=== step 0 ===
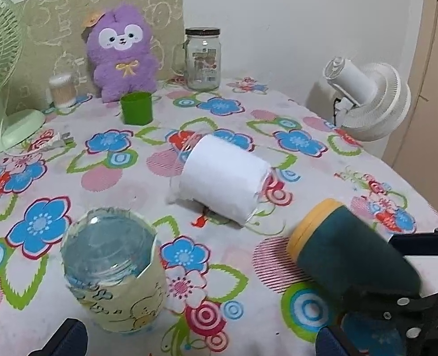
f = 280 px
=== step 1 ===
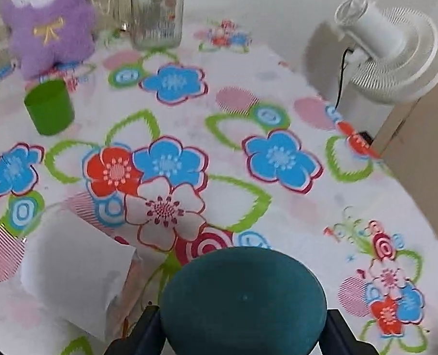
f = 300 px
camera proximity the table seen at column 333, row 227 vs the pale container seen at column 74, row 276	the pale container
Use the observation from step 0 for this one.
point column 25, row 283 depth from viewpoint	190 millimeters
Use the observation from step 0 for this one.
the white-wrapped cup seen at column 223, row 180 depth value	234 millimeters
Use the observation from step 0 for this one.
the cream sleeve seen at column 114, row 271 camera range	133 millimeters
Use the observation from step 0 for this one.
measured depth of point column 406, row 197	327 millimeters
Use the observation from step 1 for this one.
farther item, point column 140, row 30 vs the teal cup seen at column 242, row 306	point column 140, row 30
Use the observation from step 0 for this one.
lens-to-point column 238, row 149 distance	252 millimeters
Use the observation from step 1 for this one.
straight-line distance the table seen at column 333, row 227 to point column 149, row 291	171 millimeters
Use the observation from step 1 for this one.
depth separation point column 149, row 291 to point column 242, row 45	243 millimeters
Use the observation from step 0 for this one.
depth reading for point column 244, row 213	233 millimeters
